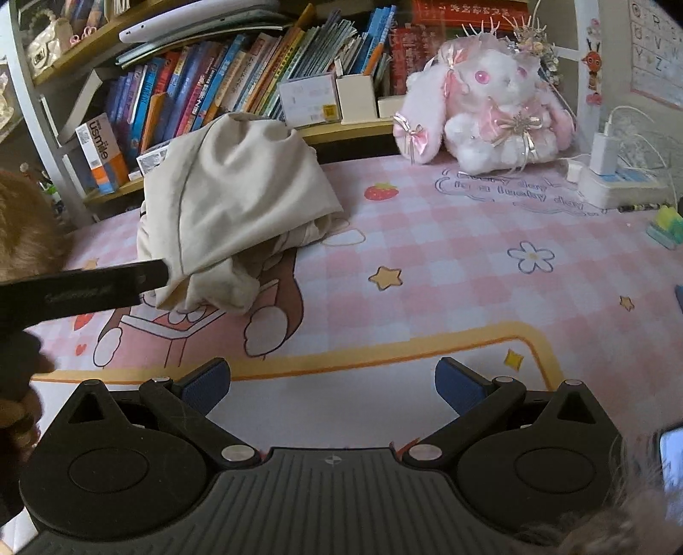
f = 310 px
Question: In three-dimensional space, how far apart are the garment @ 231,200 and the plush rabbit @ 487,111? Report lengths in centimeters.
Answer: 28.9 centimeters

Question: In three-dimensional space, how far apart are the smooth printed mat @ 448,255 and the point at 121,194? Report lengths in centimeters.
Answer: 54.1 centimeters

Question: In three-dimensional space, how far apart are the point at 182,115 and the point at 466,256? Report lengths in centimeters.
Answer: 49.2 centimeters

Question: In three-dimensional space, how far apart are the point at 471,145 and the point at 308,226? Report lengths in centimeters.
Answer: 20.6 centimeters

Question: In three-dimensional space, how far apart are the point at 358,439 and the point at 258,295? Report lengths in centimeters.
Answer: 13.8 centimeters

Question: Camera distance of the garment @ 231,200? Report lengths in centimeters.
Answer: 25.1 centimeters

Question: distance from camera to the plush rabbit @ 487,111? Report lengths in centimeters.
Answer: 28.9 centimeters

